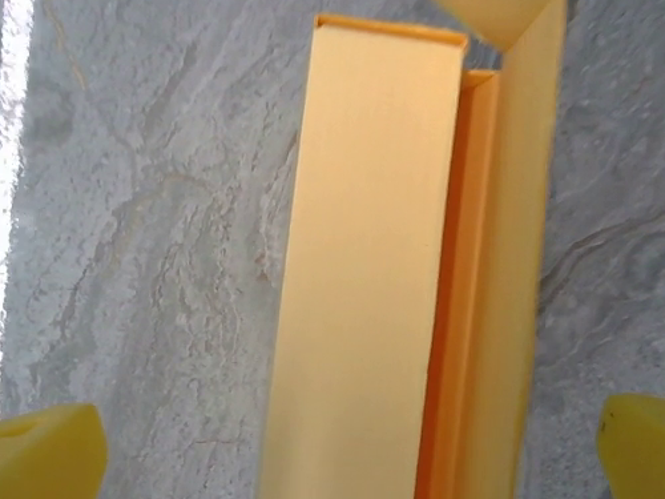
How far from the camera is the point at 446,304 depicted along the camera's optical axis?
0.463 feet

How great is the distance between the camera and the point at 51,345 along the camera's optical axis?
215 mm

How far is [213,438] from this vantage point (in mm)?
228

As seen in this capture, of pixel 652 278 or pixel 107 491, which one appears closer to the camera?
pixel 107 491

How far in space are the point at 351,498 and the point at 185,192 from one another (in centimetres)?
14.2

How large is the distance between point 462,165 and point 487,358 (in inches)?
2.02

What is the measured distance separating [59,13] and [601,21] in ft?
0.832

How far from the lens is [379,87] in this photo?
12.8cm

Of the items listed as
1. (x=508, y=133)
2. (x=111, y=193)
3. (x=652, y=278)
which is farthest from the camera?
(x=652, y=278)

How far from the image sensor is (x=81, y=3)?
0.691ft

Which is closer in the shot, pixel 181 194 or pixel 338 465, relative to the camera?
pixel 338 465

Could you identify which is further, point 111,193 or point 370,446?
point 111,193

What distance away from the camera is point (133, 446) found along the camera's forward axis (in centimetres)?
22.2

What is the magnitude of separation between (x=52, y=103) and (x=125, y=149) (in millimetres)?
34

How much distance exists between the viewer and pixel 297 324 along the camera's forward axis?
0.128m

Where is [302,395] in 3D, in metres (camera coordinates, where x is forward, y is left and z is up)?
(0.129, 0.007, -0.036)

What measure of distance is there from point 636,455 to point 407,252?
0.064 m

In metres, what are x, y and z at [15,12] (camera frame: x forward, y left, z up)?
(0.206, 0.128, 0.096)

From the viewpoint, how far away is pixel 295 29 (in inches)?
8.93

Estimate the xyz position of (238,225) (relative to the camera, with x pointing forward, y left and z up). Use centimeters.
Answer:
(22.6, 4.1, 1.1)

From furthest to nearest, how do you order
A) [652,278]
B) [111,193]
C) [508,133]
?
1. [652,278]
2. [111,193]
3. [508,133]

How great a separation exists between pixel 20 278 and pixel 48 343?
2.9 centimetres

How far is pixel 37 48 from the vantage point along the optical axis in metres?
0.208
